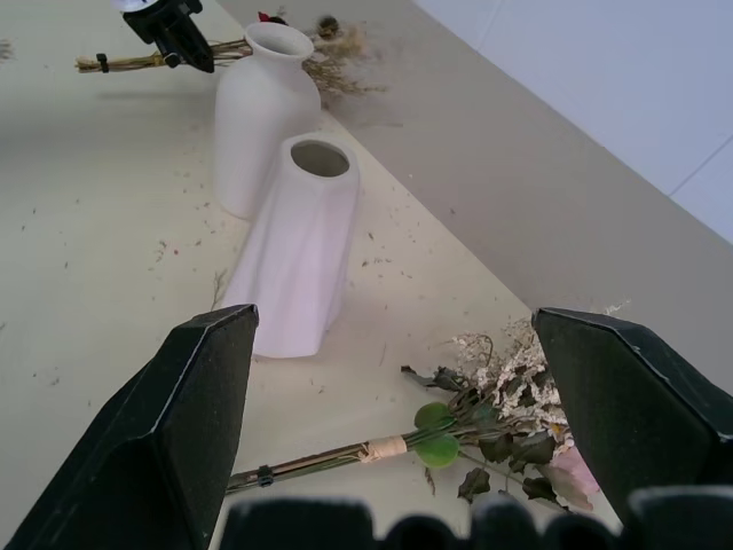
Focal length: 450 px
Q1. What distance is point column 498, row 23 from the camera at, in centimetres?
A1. Approx. 69.6 centimetres

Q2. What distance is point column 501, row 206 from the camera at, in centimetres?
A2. Approx. 51.8 centimetres

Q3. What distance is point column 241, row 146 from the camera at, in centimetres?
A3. Approx. 32.5 centimetres

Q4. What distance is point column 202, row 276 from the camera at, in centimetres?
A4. Approx. 33.7 centimetres

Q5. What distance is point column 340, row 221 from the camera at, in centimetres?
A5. Approx. 23.4 centimetres

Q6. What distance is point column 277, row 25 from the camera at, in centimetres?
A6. Approx. 30.6 centimetres

